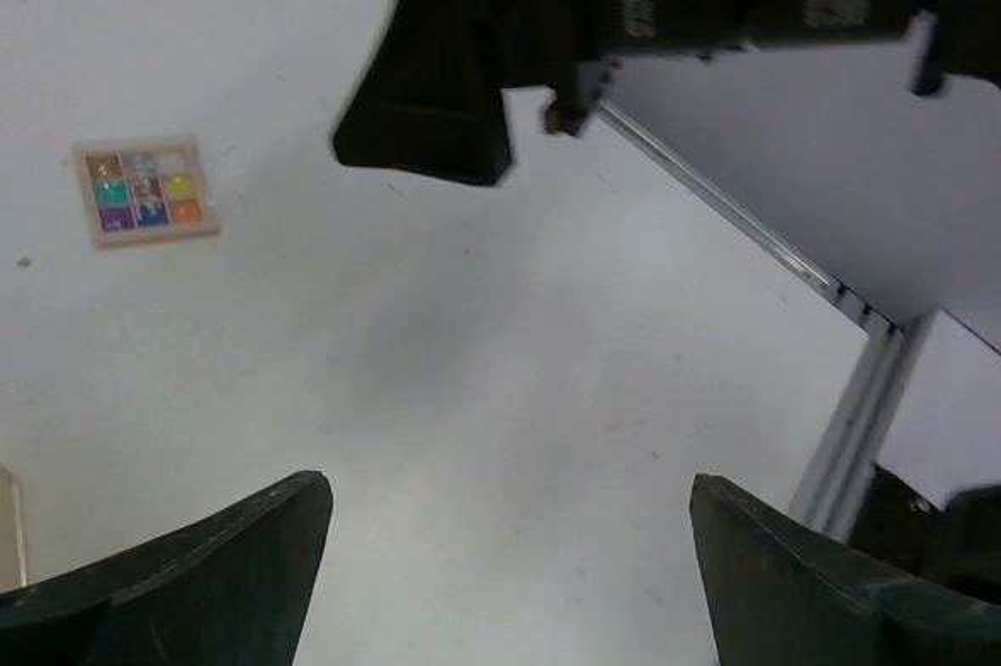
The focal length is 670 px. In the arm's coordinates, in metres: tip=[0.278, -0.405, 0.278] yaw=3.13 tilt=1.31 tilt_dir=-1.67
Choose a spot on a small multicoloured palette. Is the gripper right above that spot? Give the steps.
Small multicoloured palette: pixel (145, 191)
Spot straight below the gripper: (376, 619)
Error right in the image ~ -0.169 m
Error up in the image ~ 0.249 m
Image right, in the arm's axes = (cos(yaw), sin(yaw)) = (cos(3.13), sin(3.13)) = (-1.000, 0.012)
Image up, in the arm's axes = (-sin(yaw), cos(yaw)) = (-0.012, -1.000)
Move = error right * image right + error up * image up = -0.169 * (-1.000, 0.012) + 0.249 * (-0.012, -1.000) = (0.166, -0.251) m
Goal = tip + move = (0.278, -0.405) + (0.166, -0.251) = (0.444, -0.656) m
Distance to move = sqrt(0.166**2 + (-0.251)**2) = 0.301 m
Lined up (within 0.02 m)? 0.301 >= 0.02, so no
